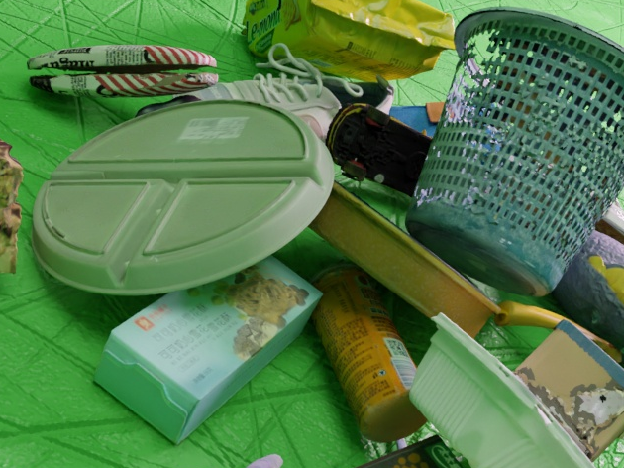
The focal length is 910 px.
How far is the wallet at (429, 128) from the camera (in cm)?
98.9
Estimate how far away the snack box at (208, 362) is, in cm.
65.1
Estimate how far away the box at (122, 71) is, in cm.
78.5
